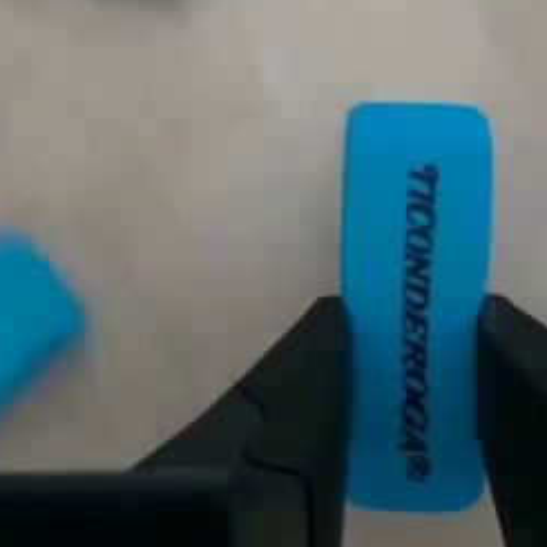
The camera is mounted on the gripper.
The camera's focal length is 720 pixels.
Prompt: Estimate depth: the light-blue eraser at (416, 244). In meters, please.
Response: 0.099 m.

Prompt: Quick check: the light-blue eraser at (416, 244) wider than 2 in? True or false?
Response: false

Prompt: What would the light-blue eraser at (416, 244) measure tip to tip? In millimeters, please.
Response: Probably 56 mm.

